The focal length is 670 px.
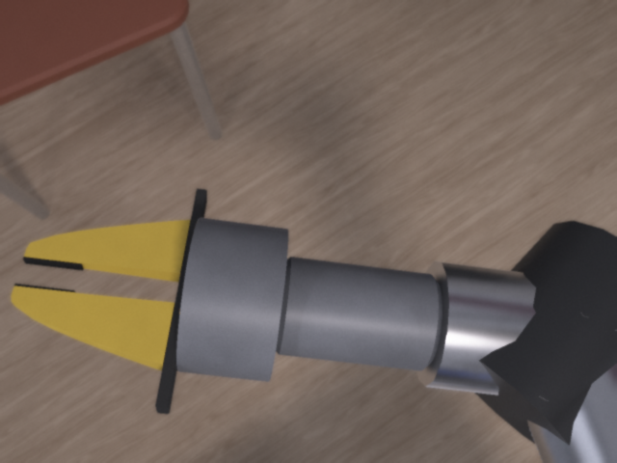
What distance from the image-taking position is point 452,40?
56.18 inches

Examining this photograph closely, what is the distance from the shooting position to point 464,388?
0.33m

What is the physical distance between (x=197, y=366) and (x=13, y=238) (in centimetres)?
114.5

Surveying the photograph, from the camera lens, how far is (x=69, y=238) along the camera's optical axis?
13.22 inches

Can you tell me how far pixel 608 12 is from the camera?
144.3cm

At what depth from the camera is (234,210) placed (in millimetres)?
1336

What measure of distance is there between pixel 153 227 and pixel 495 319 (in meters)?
0.18

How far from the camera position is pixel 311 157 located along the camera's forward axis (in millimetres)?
1363

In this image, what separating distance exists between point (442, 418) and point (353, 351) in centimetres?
98.9

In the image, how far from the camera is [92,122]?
1.38m

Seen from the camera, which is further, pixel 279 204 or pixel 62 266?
pixel 279 204

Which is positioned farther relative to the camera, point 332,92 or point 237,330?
point 332,92

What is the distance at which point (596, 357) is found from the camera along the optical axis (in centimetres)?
30.4

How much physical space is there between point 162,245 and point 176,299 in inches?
1.23

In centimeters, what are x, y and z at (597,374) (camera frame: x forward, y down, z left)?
(30.5, 6.6, -13.2)

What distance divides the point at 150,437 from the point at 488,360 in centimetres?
104.3

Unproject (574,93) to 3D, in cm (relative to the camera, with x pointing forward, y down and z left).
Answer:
(139.7, -29.0, -55.7)

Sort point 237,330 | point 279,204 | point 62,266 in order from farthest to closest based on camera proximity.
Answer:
point 279,204 > point 62,266 > point 237,330

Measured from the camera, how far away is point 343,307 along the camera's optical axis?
314 millimetres

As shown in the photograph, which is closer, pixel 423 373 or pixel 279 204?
pixel 423 373

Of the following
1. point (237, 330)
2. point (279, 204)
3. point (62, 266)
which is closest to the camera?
point (237, 330)

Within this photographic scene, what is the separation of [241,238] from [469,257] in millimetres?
1060

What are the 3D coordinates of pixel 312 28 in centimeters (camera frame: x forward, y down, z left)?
(143.4, -43.7, -0.9)
